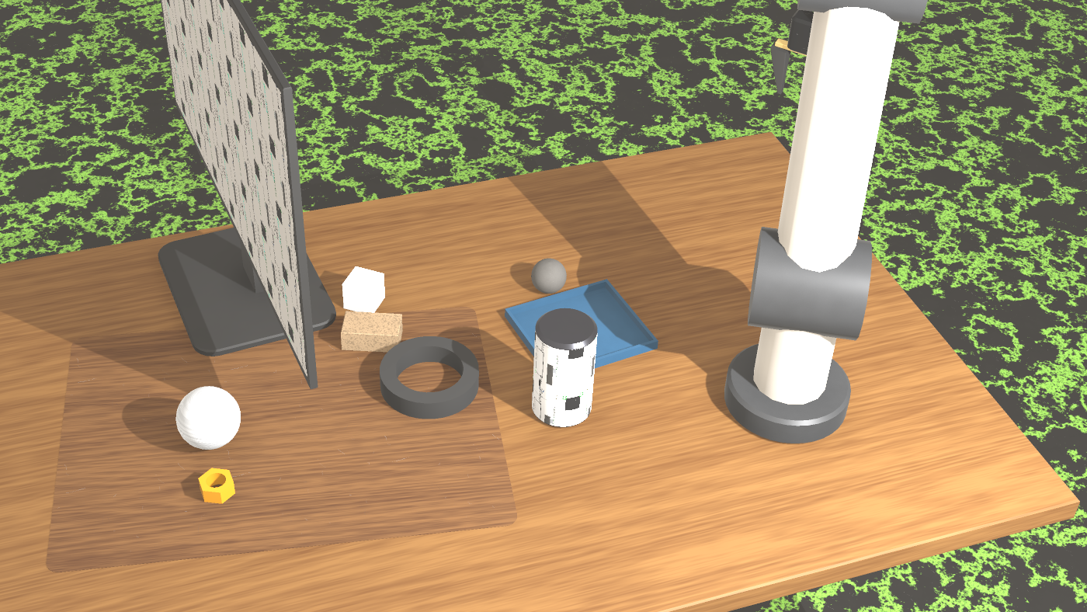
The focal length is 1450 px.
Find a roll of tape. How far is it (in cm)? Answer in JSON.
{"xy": [429, 400], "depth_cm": 157.3}
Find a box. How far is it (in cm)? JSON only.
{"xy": [370, 331], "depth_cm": 165.1}
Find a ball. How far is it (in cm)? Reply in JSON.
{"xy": [548, 276], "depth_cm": 172.8}
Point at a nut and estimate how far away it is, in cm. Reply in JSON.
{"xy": [213, 480], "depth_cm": 149.4}
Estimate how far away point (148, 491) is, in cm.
148.9
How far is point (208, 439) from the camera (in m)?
1.50
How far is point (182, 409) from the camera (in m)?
1.50
